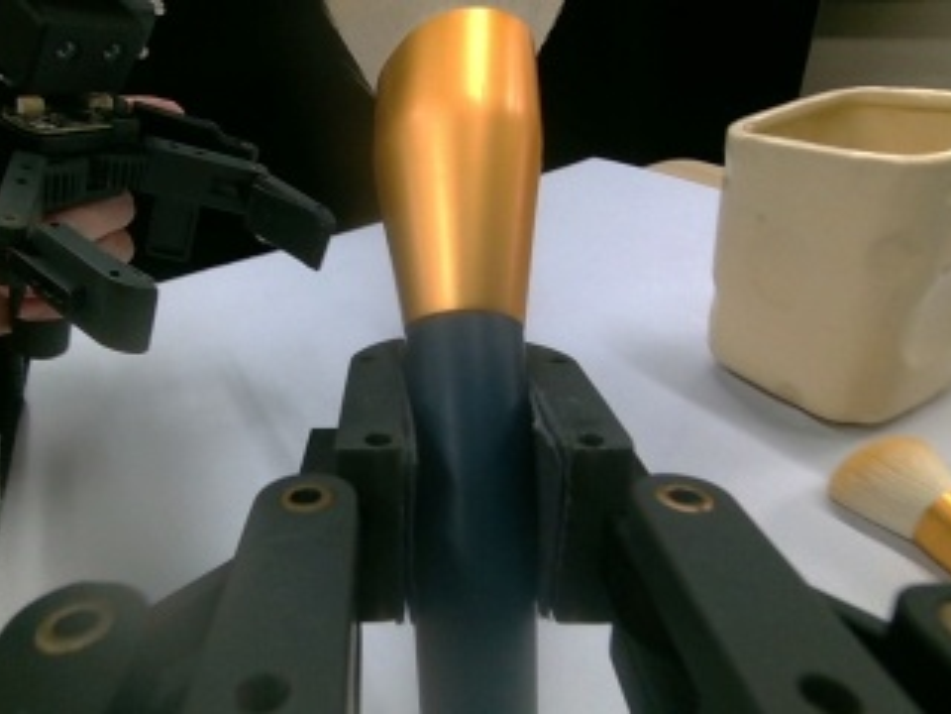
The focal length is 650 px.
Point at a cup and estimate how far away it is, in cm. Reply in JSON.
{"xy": [878, 194], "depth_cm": 20.2}
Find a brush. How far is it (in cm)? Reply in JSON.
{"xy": [893, 483], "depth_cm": 20.1}
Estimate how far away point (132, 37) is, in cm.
23.1
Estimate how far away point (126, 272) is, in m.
0.17
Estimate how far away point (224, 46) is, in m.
0.68
